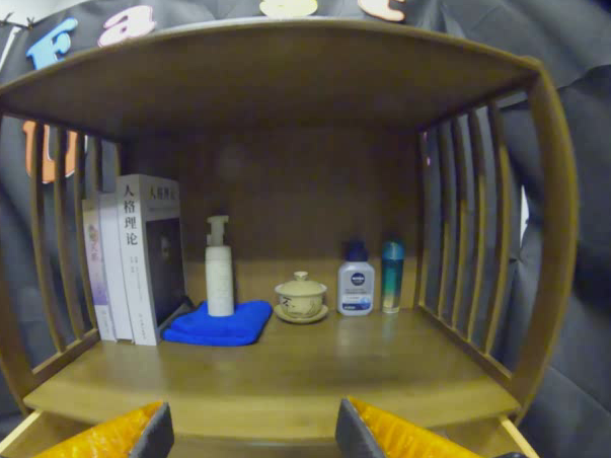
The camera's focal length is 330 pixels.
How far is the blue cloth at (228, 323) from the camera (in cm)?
49.3
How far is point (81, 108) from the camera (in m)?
0.301
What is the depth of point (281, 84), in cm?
30.7
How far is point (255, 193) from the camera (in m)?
0.545
